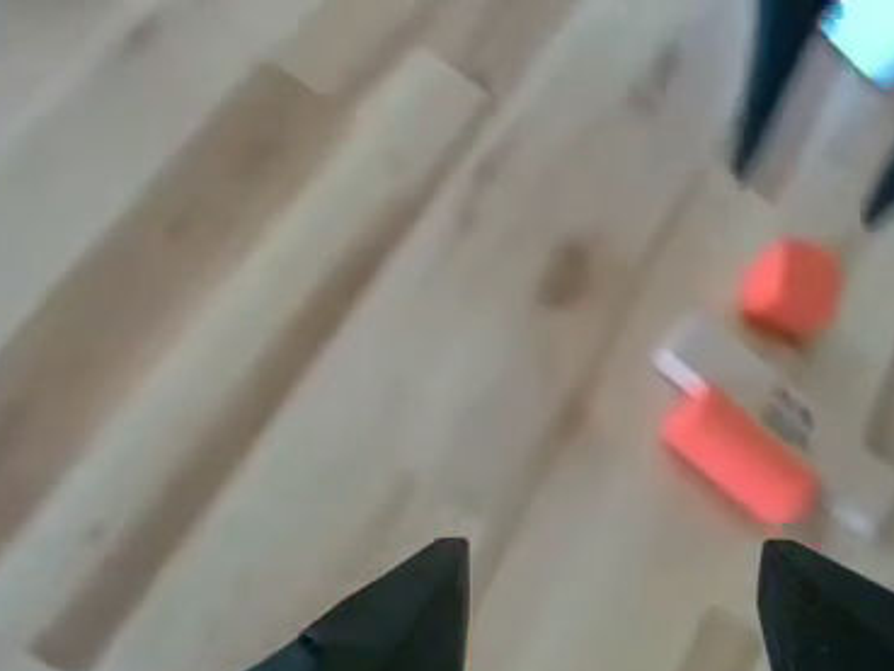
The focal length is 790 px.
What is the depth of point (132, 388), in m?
0.273
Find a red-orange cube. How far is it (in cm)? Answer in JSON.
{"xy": [788, 291], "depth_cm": 33.7}
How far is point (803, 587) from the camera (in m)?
0.090
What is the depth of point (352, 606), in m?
0.082
